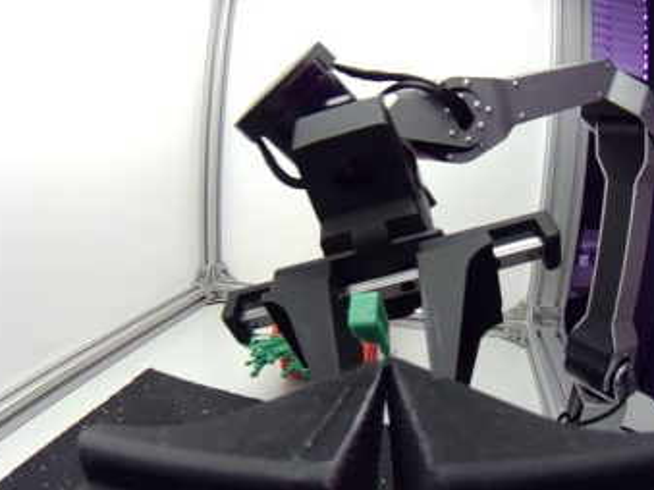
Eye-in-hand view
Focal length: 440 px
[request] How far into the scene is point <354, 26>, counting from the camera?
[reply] Its depth is about 81.5 centimetres.
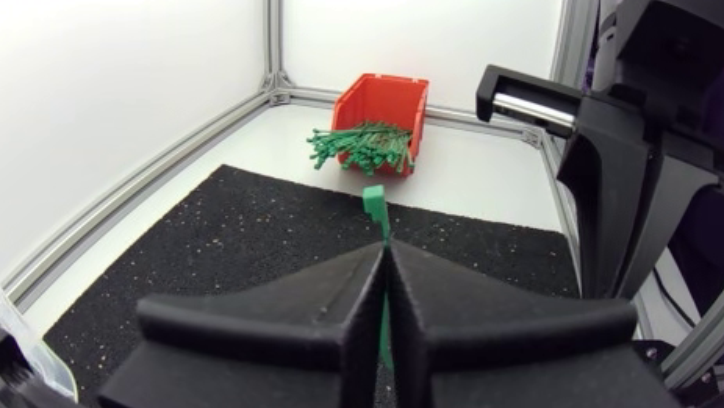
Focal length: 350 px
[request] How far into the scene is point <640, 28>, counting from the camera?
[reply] Its depth is about 8.8 centimetres.
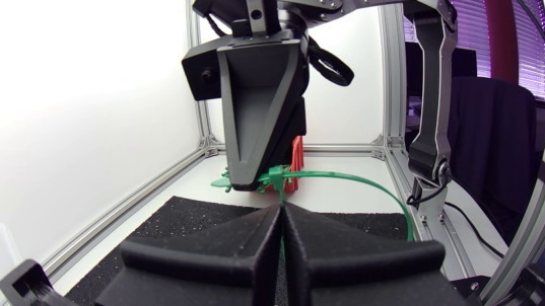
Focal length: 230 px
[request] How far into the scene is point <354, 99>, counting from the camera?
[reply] Its depth is about 75.4 centimetres.
